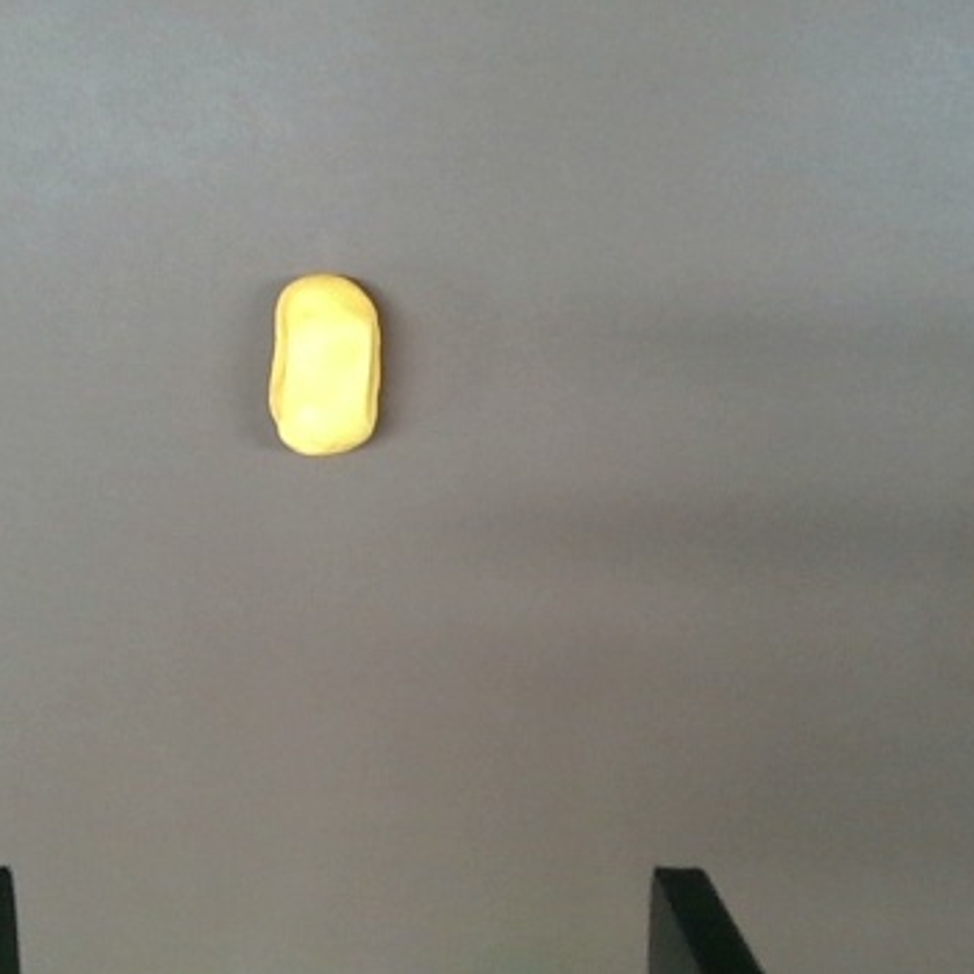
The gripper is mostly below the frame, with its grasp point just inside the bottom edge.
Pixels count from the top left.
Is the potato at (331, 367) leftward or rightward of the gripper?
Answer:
left
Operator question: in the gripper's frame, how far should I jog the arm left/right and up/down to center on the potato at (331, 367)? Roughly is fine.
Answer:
left by 3 cm, up by 11 cm
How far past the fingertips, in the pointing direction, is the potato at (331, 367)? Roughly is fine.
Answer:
approximately 39 cm
